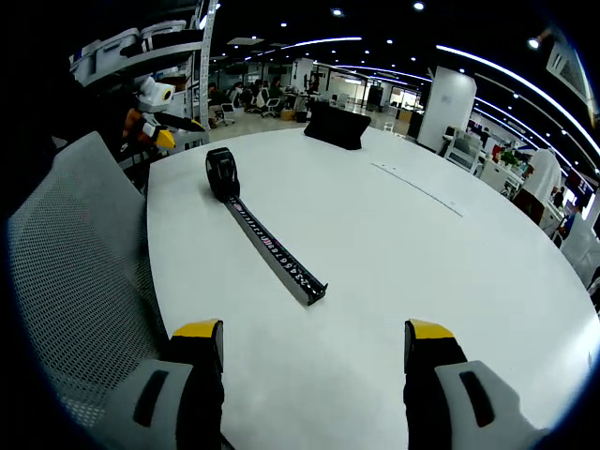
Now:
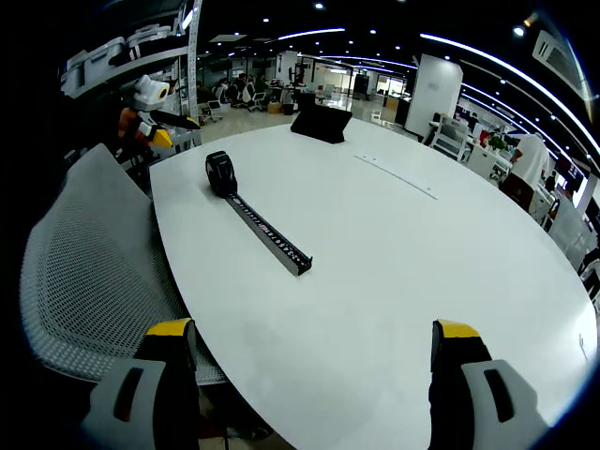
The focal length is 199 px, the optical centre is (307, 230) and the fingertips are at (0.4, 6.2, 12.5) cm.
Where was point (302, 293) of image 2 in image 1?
[312, 328]
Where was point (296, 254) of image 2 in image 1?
[307, 279]
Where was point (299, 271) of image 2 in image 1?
[310, 300]
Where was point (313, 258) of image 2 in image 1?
[328, 285]
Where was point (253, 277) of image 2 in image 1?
[250, 304]
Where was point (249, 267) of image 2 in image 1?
[246, 291]
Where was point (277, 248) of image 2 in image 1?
[282, 269]
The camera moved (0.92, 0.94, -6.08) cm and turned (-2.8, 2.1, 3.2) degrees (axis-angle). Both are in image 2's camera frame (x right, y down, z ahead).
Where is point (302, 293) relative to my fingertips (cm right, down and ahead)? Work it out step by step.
In image 1: (312, 328)
Lens distortion: too large to triangulate
Depth by eye ≈ 25.2 cm
Right of the camera ≈ -0.7 cm
Down from the camera ≈ 8.4 cm
From the fingertips = (right, down, depth) - fingertips = (-0.7, 8.4, 25.2) - (0.4, 6.2, 12.5) = (-1.1, 2.2, 12.7) cm
Is that point where the fingertips would close? no
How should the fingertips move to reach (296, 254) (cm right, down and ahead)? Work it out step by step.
In image 1: (307, 279)
Lens distortion: small
Without the rotation = (307, 279) rotated by (2.8, -2.1, -3.2) degrees = (302, 269)
Parallax in y = 269 - 254 = 15 px
Pixels from centre = 269 - 230 = 39 px
Depth = (focal length · move down - pixels from centre · move ahead) / parallax = (199 · 0.94 - 39 · (-6.08)) / 15 = (187.06 - (-237.12)) / 15 = 424.18 / 15 = 28.3 cm
Right of the camera = (x - centre x) · depth / focal length = (296 - 307) · 28.3 / 199 = -1.6 cm
Down from the camera = (y - centre y) · depth / focal length = (254 - 230) · 28.3 / 199 = 3.4 cm
From the fingertips = (right, down, depth) - fingertips = (-1.6, 3.4, 28.3) - (0.4, 6.2, 12.5) = (-2.0, -2.8, 15.8) cm
Is that point where the fingertips would close? no
